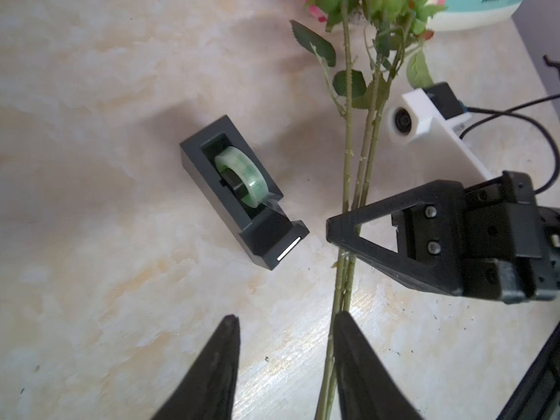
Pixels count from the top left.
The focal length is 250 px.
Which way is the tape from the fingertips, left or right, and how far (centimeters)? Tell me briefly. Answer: For the tape: 3.0 cm left.
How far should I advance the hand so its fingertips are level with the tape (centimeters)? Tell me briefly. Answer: 10.6 cm from the fingertips.
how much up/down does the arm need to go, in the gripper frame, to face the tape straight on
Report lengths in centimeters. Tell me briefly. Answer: 1.6 cm up in the wrist view.
